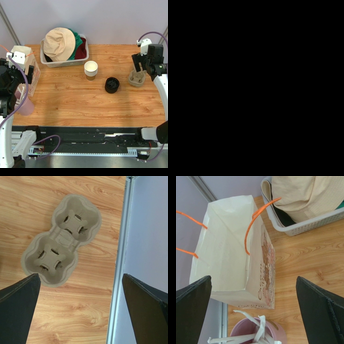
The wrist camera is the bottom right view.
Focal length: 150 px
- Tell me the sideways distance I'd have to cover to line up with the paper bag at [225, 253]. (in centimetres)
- Left: 8.1 cm.
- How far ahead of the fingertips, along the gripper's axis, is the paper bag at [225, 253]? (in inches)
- ~8.1 in.
